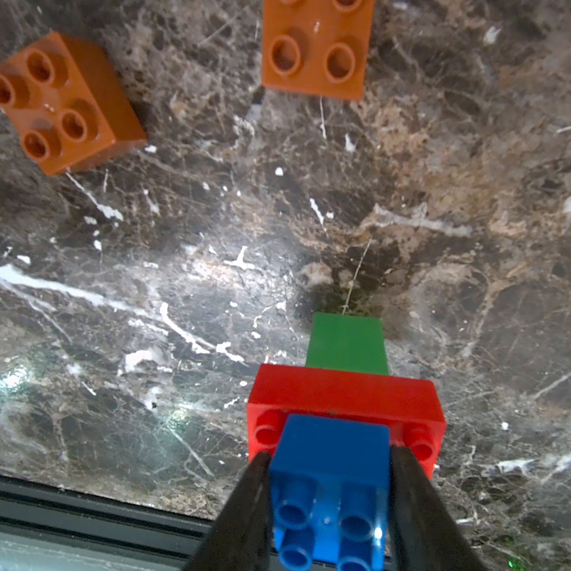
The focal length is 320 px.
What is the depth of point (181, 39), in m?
0.113
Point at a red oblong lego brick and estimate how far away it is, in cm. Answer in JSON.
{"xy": [398, 403], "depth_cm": 10.7}
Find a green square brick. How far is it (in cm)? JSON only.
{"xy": [348, 338], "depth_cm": 13.8}
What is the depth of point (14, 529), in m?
0.236
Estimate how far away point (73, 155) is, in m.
0.111
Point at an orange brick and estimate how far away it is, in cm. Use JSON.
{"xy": [53, 86], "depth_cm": 10.0}
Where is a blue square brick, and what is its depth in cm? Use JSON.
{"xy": [329, 465], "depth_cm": 8.5}
